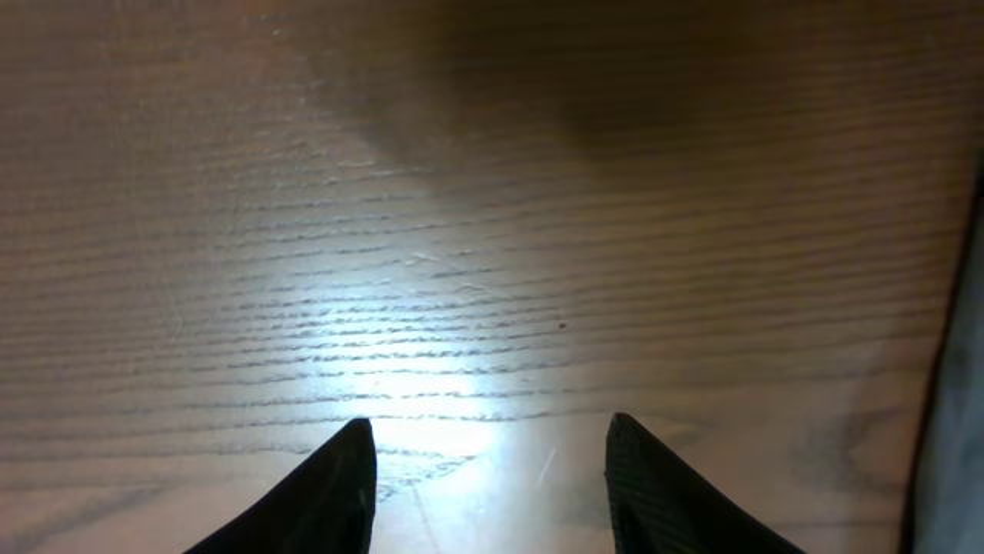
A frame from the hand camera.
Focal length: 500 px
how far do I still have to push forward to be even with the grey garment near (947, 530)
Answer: 6.2 centimeters
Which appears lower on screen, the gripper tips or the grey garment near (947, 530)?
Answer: the grey garment near (947, 530)
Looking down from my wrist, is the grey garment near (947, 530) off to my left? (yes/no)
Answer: no
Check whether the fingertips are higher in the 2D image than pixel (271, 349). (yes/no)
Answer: no
